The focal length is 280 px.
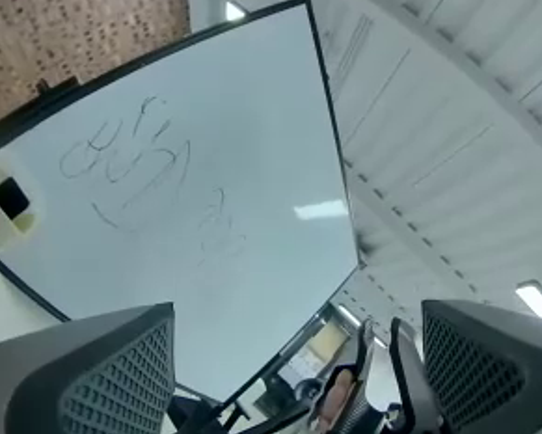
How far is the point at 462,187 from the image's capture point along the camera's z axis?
1948 millimetres

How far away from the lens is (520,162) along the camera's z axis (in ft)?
4.659

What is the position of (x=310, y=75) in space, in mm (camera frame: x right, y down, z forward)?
(102, -385, 693)

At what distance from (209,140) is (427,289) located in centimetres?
355.9

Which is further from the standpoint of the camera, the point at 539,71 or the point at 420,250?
the point at 420,250

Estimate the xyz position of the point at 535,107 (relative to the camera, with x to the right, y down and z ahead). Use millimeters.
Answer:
(1529, -575, 1123)

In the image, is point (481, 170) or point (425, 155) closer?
point (481, 170)

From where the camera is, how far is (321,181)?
909 millimetres

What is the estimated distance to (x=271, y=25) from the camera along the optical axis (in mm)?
556

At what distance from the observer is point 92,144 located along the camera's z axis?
460 mm

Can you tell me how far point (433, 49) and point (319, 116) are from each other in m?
1.109

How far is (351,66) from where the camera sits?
200.0 centimetres

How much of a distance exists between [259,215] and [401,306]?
419.5cm

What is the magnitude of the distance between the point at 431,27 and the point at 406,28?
0.653ft

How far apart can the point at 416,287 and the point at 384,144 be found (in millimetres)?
2153

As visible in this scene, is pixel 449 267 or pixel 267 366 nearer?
pixel 267 366

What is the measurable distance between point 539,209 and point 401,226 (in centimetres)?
141.6

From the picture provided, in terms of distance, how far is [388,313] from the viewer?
179.84 inches

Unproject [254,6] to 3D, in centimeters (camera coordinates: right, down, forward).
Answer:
(-20.9, -197.8, 220.5)

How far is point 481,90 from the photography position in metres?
1.190

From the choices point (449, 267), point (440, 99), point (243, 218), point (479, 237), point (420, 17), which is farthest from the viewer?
point (449, 267)

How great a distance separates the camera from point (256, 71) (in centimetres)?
59.3

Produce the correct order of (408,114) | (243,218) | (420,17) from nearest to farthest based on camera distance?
(243,218) < (420,17) < (408,114)
